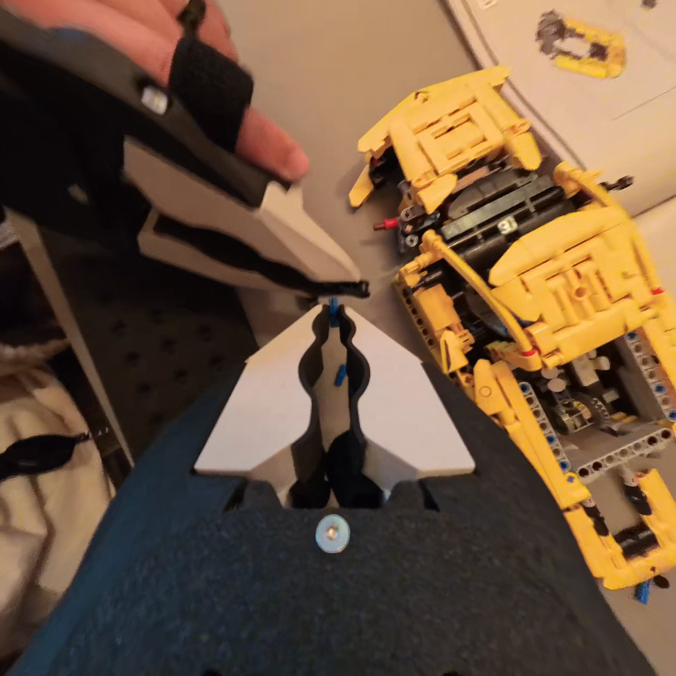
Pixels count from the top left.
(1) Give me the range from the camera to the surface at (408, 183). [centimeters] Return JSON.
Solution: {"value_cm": 17.2}
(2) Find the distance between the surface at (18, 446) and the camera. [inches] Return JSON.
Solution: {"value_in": 7.1}
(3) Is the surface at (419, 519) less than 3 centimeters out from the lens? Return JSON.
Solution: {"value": false}
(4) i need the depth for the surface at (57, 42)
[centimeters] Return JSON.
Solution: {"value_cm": 6.6}
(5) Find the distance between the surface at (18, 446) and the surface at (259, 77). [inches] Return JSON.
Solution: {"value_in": 11.6}
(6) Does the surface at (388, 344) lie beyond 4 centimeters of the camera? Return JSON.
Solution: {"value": true}
